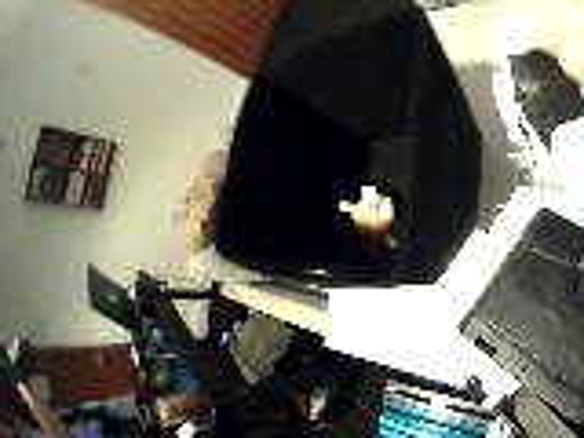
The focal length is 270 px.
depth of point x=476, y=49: 17in
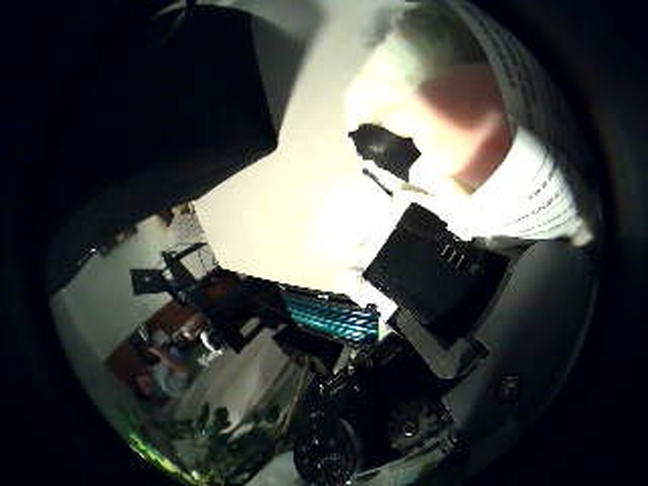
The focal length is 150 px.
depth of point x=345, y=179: 5in
